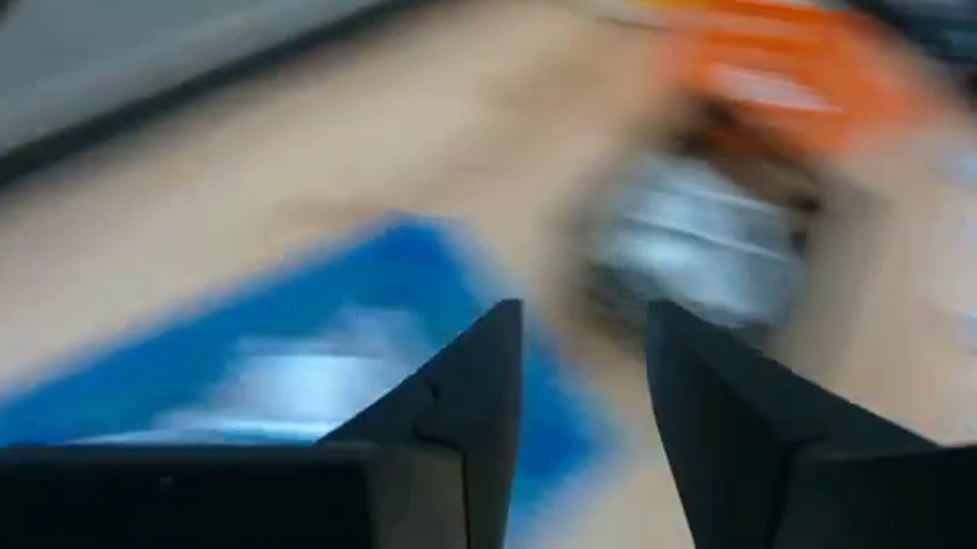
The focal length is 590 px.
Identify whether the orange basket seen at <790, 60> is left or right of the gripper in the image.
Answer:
right
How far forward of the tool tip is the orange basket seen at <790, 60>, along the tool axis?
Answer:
about 14.8 in
